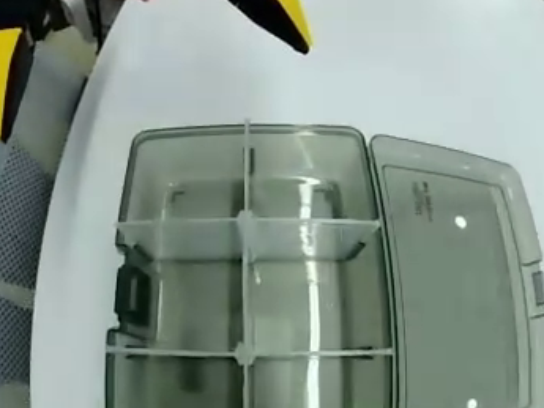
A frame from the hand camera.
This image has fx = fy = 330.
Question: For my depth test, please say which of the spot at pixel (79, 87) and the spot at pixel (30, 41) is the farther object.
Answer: The spot at pixel (79, 87).

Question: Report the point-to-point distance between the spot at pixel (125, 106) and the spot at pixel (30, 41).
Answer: 4.9 inches.

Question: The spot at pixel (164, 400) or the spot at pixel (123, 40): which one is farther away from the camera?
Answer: The spot at pixel (123, 40).

